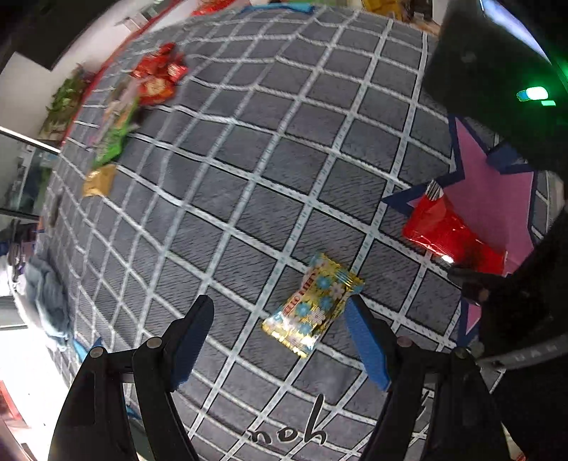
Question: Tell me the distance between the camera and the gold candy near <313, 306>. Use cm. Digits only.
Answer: 15.0

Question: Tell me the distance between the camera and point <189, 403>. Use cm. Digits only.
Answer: 16.3

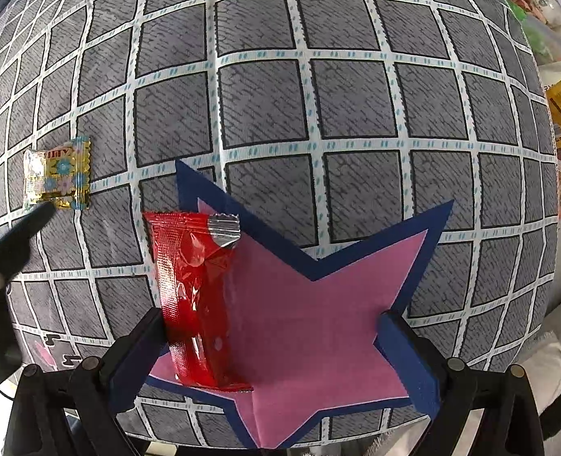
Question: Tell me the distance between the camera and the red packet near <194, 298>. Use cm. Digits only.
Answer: 9.0

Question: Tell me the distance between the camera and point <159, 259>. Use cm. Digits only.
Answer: 9.2

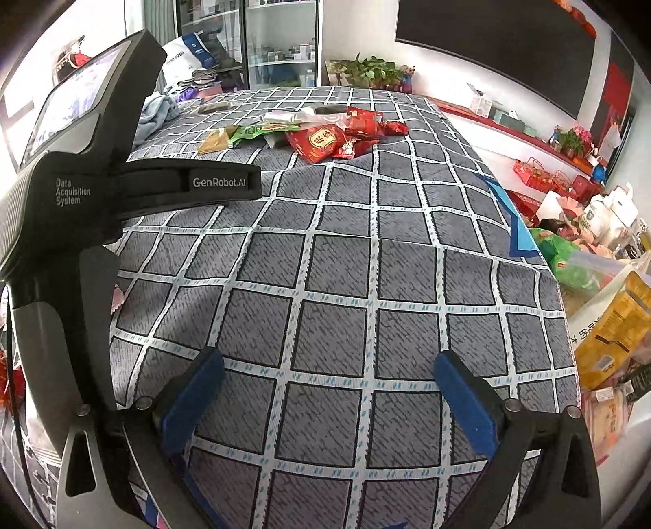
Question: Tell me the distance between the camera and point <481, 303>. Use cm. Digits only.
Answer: 12.1

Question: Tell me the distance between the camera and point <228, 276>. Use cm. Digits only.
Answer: 12.8

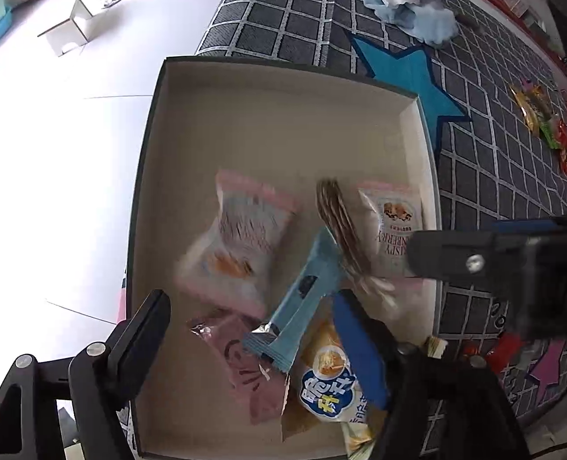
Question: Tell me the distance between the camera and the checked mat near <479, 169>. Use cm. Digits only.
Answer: 22.7

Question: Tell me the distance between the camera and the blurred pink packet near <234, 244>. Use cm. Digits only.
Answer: 15.4

